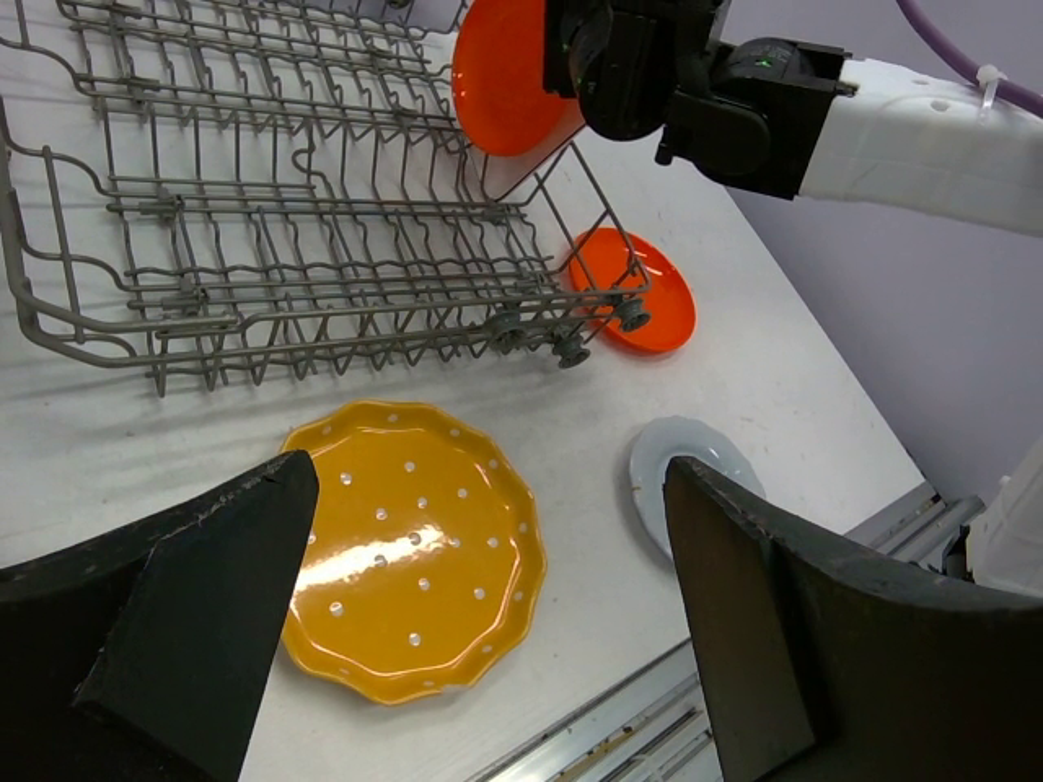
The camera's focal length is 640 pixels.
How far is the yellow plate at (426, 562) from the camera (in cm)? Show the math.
Real size ≈ 19.0 cm
Edge pixels: (413, 404), (415, 697)
Apparent size = √((415 - 413)² + (697 - 404)²) = 293 px
Depth = focal length · real size / apparent size = 640 · 19.0 / 293 = 41.5 cm
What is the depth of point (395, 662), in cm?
38.0
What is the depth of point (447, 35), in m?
0.74
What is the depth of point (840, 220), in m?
0.80
